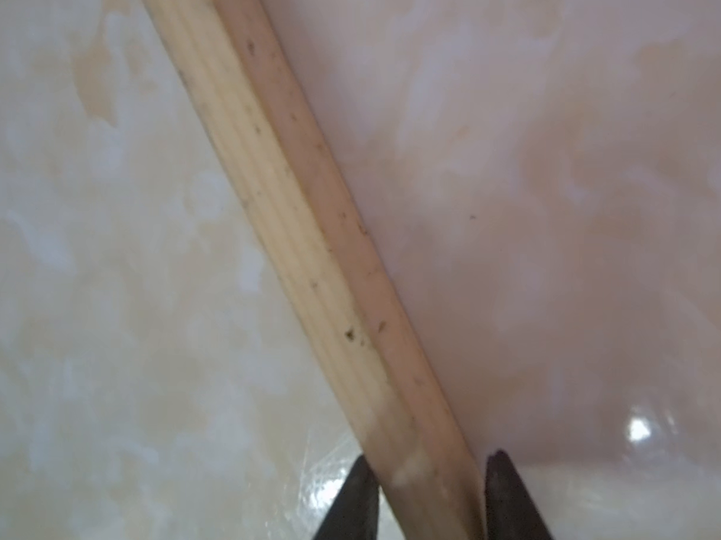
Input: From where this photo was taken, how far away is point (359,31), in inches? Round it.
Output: Looks like 4in.
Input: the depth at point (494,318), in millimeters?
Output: I'd say 92mm.
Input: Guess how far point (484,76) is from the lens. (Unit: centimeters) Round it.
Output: 8cm from the camera.
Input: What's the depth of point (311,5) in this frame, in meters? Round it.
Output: Roughly 0.09m from the viewpoint.
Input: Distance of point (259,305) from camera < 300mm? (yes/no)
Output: yes
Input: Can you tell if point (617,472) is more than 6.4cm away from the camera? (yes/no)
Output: yes
